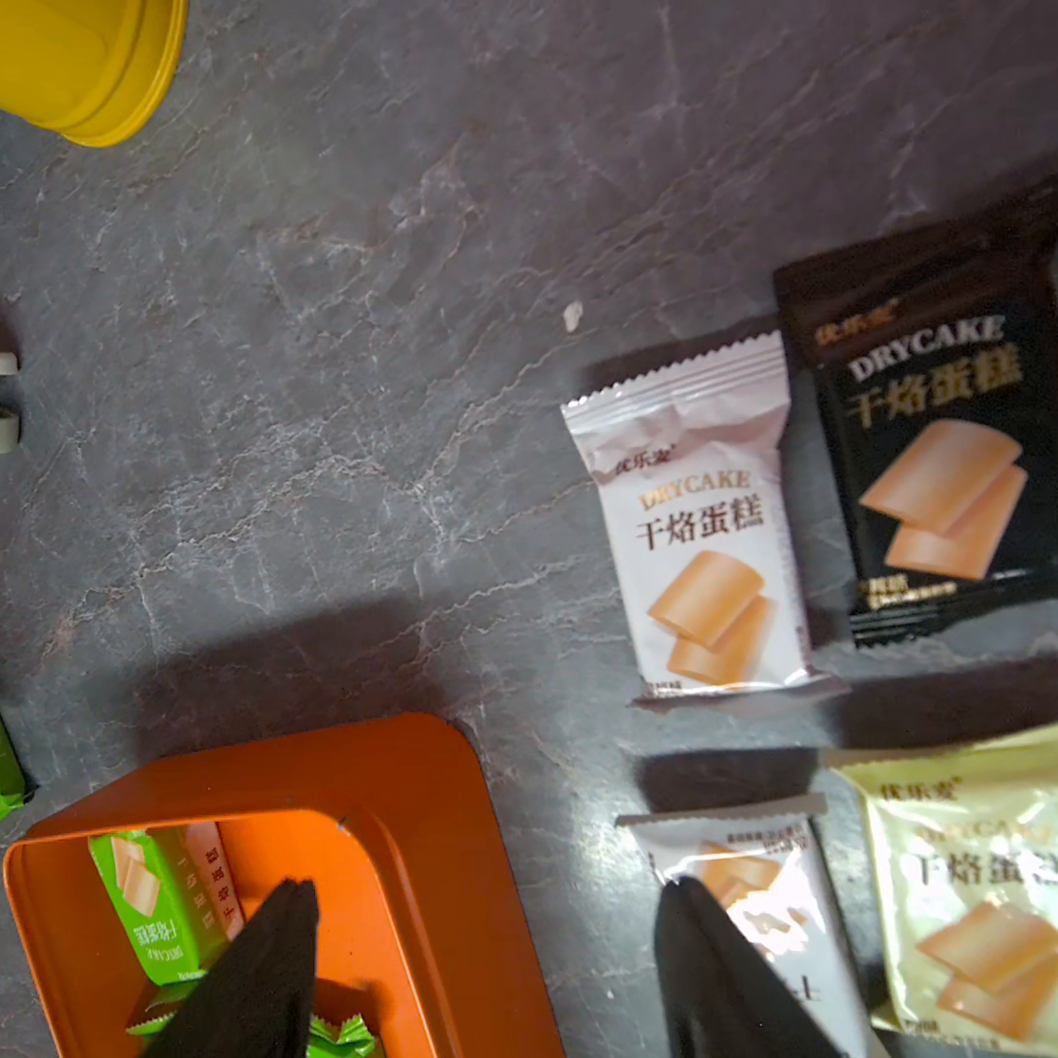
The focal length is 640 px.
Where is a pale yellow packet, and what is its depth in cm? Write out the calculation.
Pixel: (974, 816)
Opposite edges: (963, 745), (1011, 1052)
Apparent size = √((1011 - 963)² + (1052 - 745)²) = 311 px
Real size ≈ 7.1 cm
Depth = focal length × real size / apparent size = 640 × 7.1 / 311 = 14.6 cm
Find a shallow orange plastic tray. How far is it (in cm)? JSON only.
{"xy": [353, 808], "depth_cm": 17.6}
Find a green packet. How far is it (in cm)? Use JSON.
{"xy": [144, 863], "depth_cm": 25.6}
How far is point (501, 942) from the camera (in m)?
0.21
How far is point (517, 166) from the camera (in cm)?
18.3
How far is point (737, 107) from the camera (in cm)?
15.9
